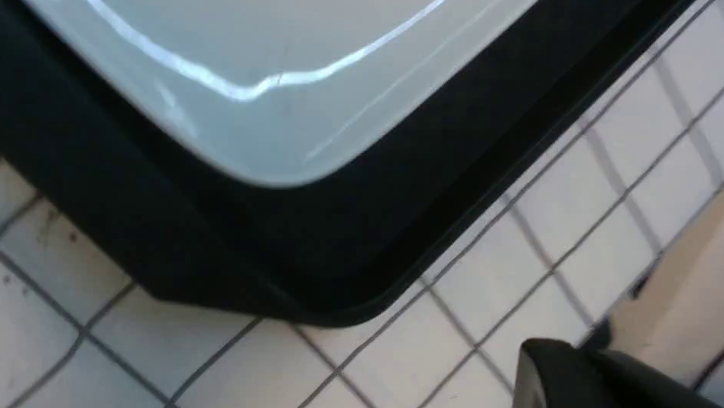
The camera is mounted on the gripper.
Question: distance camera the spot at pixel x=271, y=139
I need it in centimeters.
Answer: The camera is 20.4 centimeters from the spot at pixel x=271, y=139.

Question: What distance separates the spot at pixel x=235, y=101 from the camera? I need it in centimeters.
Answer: Around 19.7 centimeters.

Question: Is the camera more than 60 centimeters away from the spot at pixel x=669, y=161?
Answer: no

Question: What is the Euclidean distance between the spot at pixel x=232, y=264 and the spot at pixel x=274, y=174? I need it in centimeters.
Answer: Estimated: 3.2 centimeters.

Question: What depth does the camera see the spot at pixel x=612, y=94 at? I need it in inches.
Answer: Close to 10.7 inches.

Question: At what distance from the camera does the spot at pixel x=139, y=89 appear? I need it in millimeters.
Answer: It's roughly 179 millimeters from the lens.

